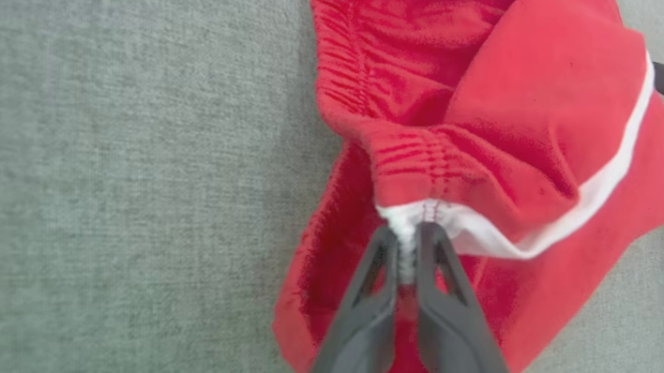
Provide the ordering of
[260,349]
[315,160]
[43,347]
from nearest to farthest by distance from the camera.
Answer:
1. [43,347]
2. [260,349]
3. [315,160]

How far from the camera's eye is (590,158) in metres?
0.110

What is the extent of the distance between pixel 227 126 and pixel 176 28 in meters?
0.028

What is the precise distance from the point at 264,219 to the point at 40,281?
5.2cm

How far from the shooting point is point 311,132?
14.4 cm

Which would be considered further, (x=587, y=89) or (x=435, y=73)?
(x=435, y=73)

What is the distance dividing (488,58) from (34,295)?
126 millimetres

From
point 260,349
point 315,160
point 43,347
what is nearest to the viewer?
point 43,347

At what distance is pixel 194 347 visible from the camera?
4.47 inches

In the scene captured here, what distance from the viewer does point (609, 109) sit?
119 millimetres

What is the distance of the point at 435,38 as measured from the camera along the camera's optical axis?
151mm

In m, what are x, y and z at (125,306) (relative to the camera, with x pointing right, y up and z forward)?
(-0.047, -0.028, 0.108)

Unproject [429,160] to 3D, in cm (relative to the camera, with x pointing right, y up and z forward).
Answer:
(2.3, 0.6, 10.5)

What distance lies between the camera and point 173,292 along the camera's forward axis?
0.373 feet

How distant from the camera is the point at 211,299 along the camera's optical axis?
11.8 cm

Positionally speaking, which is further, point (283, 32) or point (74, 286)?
point (283, 32)

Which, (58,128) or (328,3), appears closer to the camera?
(58,128)

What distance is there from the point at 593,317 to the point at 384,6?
0.175 m

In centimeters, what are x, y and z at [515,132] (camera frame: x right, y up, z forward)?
(4.6, 1.4, 11.0)

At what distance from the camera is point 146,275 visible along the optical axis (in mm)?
112

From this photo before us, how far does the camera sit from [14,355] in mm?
96

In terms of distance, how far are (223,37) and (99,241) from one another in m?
0.065
